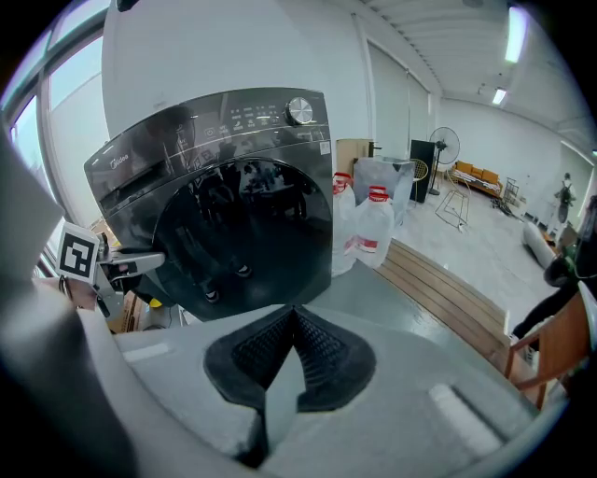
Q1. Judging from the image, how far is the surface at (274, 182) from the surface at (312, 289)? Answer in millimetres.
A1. 511 millimetres

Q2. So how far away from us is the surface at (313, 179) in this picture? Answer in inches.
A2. 14.5 inches

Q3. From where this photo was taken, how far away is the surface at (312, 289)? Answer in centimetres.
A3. 63.5 centimetres

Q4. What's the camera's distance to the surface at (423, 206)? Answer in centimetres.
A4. 187.7 centimetres

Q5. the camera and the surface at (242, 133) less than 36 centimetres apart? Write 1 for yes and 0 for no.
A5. 1

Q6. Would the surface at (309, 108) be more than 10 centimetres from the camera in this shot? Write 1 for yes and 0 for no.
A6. 1

